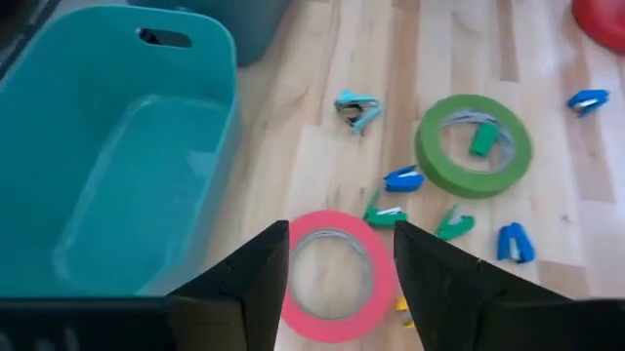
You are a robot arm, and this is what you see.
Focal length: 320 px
1. Width of the green tape roll please. Use a full sentence.
The real width of the green tape roll is roughly 12.2 cm.
2. Checking: how far is the green tape roll from my camera right now? Use a full sentence.
The camera depth at the green tape roll is 32.3 cm.
